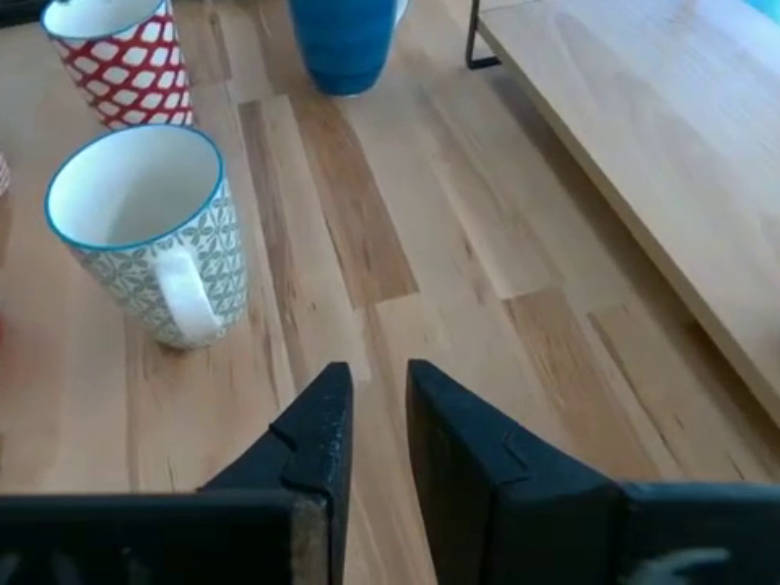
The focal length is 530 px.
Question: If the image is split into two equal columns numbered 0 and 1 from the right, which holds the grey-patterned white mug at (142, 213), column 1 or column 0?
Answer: column 1

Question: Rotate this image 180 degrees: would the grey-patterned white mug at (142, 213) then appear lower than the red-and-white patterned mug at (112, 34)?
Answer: no

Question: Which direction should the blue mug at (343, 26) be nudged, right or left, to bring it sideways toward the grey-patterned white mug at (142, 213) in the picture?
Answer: left

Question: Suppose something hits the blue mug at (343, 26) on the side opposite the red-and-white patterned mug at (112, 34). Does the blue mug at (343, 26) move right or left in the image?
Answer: left

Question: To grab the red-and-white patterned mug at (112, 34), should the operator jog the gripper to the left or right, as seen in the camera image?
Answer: left

